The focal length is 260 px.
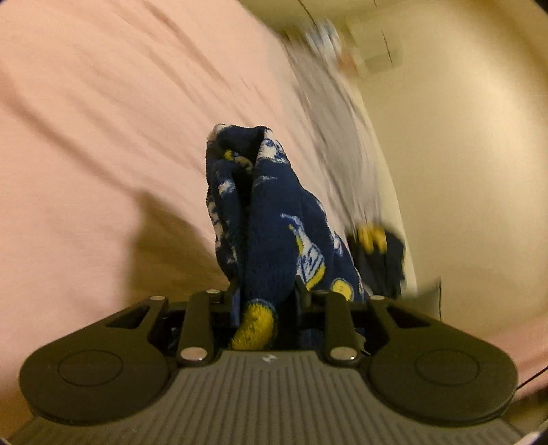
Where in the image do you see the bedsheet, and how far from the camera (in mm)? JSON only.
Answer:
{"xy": [103, 119], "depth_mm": 257}

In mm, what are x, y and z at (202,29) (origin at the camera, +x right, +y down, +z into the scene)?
(-172, -479, 496)

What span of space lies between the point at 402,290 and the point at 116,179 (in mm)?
1530

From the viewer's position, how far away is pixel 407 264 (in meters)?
1.428

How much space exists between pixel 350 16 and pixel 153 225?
8.206 feet

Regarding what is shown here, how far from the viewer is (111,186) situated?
256mm

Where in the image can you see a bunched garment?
(260, 212)

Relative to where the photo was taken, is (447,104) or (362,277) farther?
(447,104)

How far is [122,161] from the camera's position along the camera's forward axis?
0.907 feet

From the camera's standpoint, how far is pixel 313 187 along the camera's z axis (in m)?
0.860

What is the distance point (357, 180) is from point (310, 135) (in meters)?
0.371

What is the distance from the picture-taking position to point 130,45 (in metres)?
0.301

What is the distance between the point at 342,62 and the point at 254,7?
2.810ft

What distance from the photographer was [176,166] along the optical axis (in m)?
0.362

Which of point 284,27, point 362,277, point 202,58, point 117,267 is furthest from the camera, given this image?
point 284,27

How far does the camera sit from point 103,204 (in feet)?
0.786

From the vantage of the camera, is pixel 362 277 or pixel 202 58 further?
pixel 362 277

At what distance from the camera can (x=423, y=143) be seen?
1520 mm

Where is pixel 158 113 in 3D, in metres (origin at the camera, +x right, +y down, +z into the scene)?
(-0.175, -0.167, 0.348)
